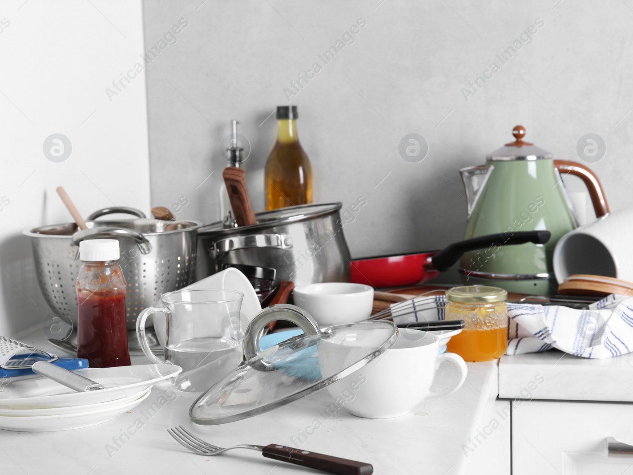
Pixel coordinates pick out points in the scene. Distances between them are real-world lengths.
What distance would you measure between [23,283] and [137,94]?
1.76 feet

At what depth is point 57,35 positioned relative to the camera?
3.39 feet

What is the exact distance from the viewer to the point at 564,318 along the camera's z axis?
0.79 metres

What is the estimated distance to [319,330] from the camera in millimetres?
602

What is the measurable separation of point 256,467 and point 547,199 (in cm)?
76

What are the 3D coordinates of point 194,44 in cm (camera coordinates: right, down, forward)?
(-27, -42, 135)

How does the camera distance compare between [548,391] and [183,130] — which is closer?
[548,391]

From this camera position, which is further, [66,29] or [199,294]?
[66,29]

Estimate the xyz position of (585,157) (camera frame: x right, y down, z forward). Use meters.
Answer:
(0.54, -0.16, 1.22)

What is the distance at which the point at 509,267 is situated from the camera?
41.6 inches

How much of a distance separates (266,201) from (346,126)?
0.77 ft

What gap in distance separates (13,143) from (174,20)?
0.56 meters

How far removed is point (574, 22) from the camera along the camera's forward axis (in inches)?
47.2

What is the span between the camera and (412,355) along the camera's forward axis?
58 cm

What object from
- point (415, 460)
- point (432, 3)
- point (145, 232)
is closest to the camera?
point (415, 460)

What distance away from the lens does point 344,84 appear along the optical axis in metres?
1.29

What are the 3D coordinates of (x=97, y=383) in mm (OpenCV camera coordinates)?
(-219, 145, 611)

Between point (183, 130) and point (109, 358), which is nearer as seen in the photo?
point (109, 358)

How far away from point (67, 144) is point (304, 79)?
508mm

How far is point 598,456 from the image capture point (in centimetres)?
76

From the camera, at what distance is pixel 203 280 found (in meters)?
0.82

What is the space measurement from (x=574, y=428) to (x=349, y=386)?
1.18 feet

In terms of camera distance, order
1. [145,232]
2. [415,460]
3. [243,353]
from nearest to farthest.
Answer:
[415,460] → [243,353] → [145,232]
